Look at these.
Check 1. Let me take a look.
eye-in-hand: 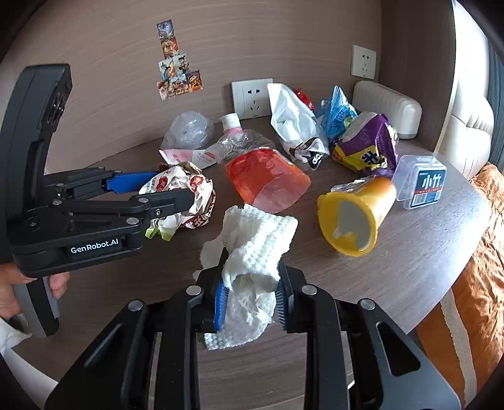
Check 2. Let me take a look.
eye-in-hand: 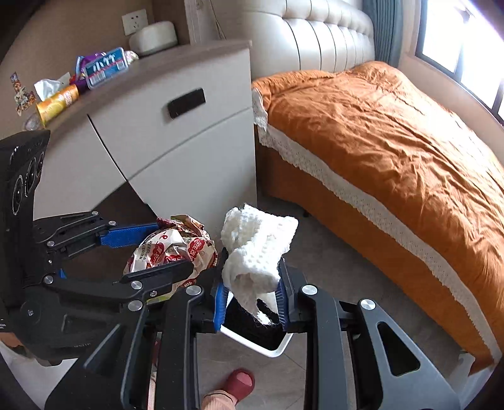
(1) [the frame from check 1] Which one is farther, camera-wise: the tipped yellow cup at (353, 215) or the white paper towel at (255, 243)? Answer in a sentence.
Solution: That's the tipped yellow cup.
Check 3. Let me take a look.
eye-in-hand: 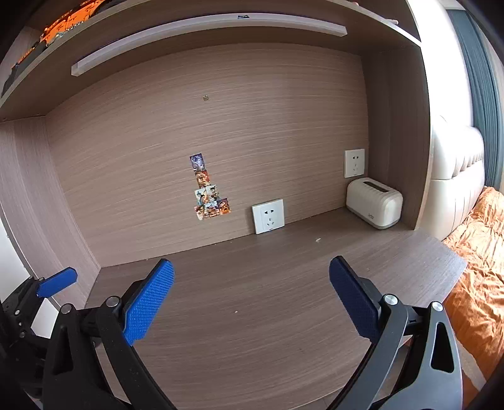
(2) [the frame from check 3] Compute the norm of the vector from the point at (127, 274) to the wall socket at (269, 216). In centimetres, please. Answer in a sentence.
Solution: They're about 42.6 centimeters apart.
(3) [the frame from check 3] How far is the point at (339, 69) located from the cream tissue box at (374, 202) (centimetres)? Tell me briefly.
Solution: Around 37.9 centimeters.
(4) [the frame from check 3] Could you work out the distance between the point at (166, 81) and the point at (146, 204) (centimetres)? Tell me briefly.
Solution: About 29.3 centimeters.
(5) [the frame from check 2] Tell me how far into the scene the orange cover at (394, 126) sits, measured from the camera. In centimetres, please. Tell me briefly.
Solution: Somewhere near 55.3 centimeters.
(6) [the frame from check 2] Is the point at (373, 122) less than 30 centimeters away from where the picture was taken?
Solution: no
